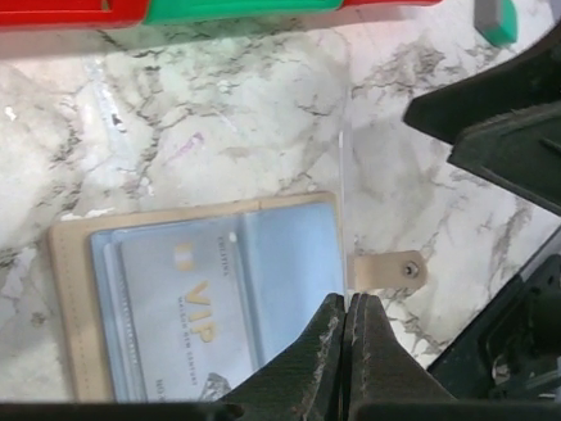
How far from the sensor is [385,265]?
1.068 feet

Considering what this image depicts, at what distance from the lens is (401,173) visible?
38.2cm

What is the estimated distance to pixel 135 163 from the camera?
25.1cm

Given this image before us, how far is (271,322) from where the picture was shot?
0.917 ft

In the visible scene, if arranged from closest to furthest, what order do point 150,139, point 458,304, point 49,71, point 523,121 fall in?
1. point 523,121
2. point 49,71
3. point 150,139
4. point 458,304

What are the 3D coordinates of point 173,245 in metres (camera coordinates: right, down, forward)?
(-0.044, 0.015, 0.249)

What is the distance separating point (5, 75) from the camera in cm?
22.1

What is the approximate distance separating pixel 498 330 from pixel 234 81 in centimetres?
30.1

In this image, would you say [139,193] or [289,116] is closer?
[139,193]

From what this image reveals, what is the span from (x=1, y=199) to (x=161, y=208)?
62mm

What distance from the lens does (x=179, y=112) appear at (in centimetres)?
26.8

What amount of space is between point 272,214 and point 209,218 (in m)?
0.034

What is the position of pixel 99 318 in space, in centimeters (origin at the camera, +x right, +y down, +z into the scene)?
(-7.0, 4.3, 23.2)

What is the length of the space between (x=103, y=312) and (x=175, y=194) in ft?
0.199

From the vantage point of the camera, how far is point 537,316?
1.525ft

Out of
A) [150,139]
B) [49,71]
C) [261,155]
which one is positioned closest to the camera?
[49,71]

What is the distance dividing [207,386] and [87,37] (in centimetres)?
15.4

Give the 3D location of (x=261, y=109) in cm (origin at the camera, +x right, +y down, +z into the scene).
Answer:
(-0.9, -5.3, 30.1)

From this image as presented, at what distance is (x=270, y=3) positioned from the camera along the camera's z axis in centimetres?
26.8

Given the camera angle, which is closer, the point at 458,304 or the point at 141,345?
the point at 141,345

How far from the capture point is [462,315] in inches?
16.51

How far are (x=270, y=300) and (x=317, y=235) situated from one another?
47mm

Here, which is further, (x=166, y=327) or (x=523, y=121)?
(x=166, y=327)
